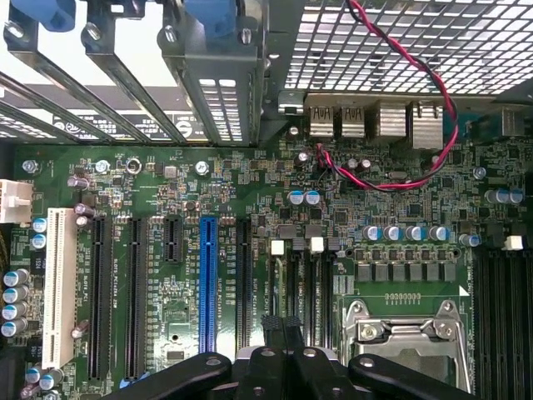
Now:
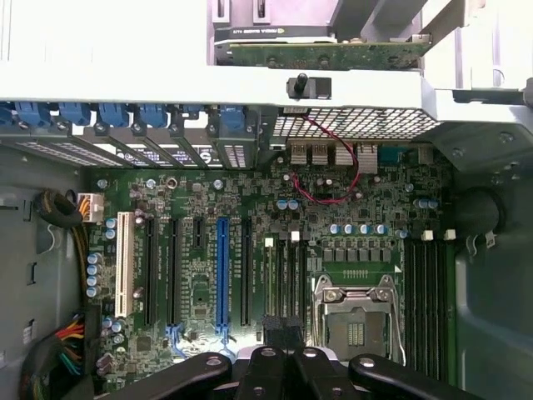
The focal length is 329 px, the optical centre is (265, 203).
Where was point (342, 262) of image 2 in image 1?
[384, 282]
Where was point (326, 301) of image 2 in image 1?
[362, 340]
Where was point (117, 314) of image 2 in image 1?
[46, 364]
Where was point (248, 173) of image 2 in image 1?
[246, 152]
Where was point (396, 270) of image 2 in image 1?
[462, 293]
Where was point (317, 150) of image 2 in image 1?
[349, 116]
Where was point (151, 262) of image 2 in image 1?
[101, 283]
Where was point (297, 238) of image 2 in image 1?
[320, 248]
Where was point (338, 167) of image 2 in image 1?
[379, 141]
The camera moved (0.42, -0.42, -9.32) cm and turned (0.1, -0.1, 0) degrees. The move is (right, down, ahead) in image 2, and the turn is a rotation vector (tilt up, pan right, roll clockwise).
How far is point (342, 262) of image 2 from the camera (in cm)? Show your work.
In image 1: (384, 282)
Lens distortion: small
Corrected for the turn = (384, 282) rotated by (-0.1, 0.1, 0) degrees = (385, 283)
Disparity in x = 385 - 342 = 43 px
Pixels from centre = 385 - 265 = 120 px
Depth = (focal length * move right - pixels from centre * move ahead) / disparity = (329 * 0.42 - 120 * (-9.32)) / 43 = (138.18 - (-1118.4)) / 43 = 1256.58 / 43 = 29.2 cm
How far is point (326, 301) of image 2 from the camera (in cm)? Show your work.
In image 1: (362, 340)
Lens distortion: small
Corrected for the turn = (362, 340) rotated by (-0.1, 0.1, 0) degrees = (363, 341)
Disparity in y = 341 - 301 = 40 px
Pixels from centre = 341 - 203 = 138 px
Depth = (focal length * move down - pixels from centre * move ahead) / disparity = (329 * (-0.42) - 138 * (-9.32)) / 40 = (-138.18 - (-1286.16)) / 40 = 1147.98 / 40 = 28.7 cm
